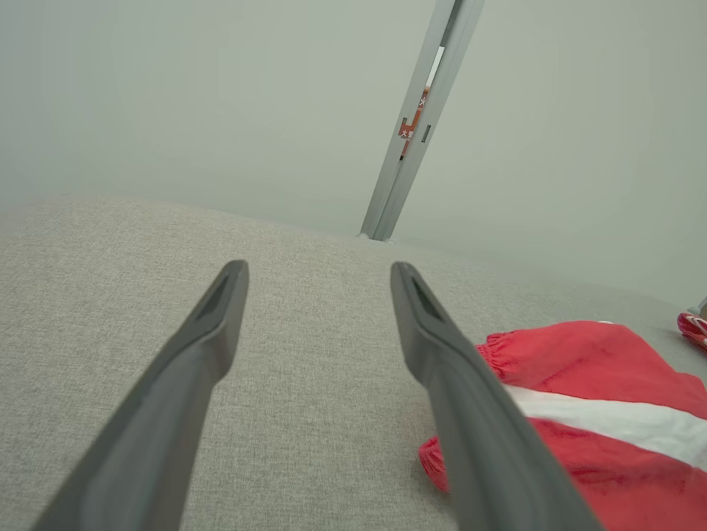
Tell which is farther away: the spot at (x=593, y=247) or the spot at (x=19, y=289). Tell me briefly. the spot at (x=593, y=247)
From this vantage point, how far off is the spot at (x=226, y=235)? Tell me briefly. About 39.2 cm from the camera.
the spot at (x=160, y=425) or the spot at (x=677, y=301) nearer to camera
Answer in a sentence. Pretty sure it's the spot at (x=160, y=425).
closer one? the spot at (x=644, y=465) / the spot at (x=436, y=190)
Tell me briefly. Closer: the spot at (x=644, y=465)
